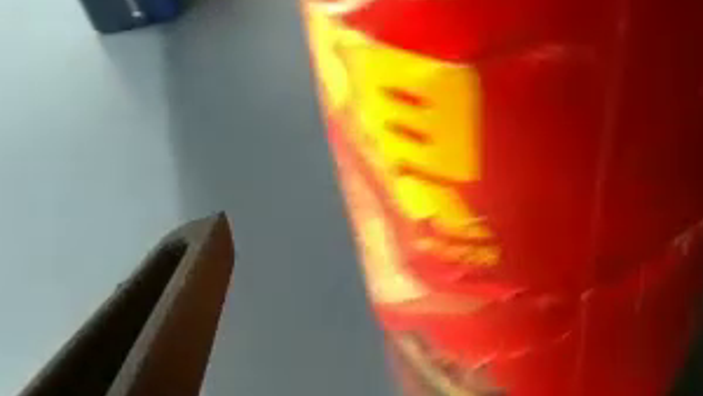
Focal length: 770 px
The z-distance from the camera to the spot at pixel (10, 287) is 10.6 inches.
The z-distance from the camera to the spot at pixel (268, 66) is 12.8 inches.
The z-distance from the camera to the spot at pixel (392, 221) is 4.4 inches.
